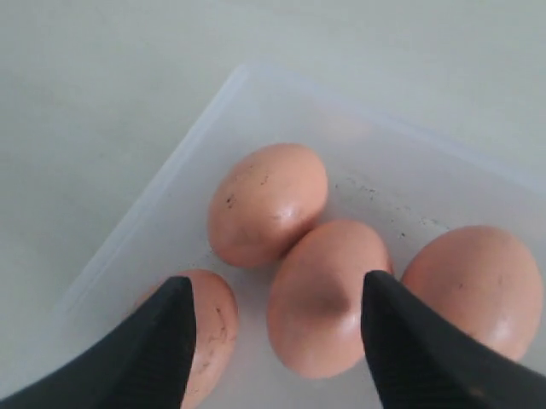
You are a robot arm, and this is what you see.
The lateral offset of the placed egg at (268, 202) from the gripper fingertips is 2 mm to the left.
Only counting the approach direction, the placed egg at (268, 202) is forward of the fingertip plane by 42 mm.
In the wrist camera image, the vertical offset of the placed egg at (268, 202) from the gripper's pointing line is 15 mm up.
